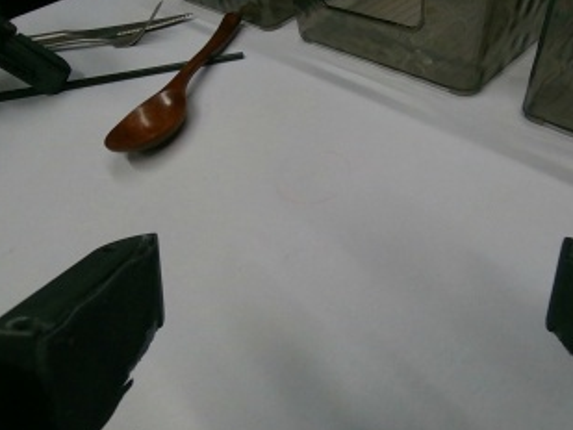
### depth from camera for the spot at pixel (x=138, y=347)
0.077 meters

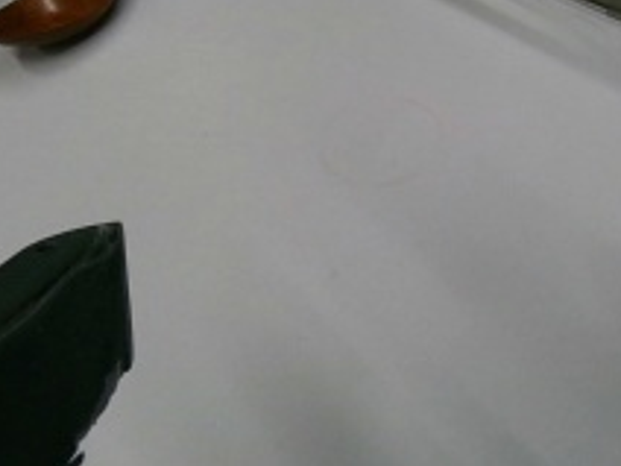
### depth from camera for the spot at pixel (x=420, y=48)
0.223 meters

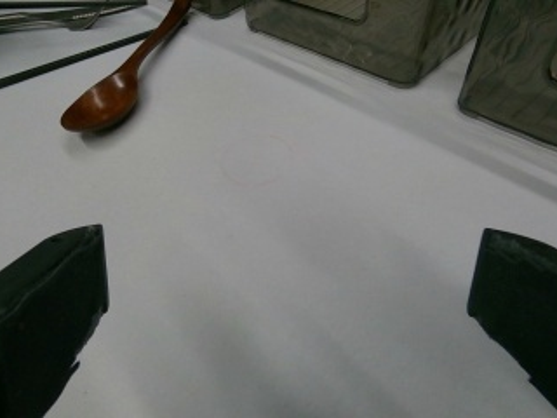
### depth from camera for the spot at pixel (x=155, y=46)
0.286 meters

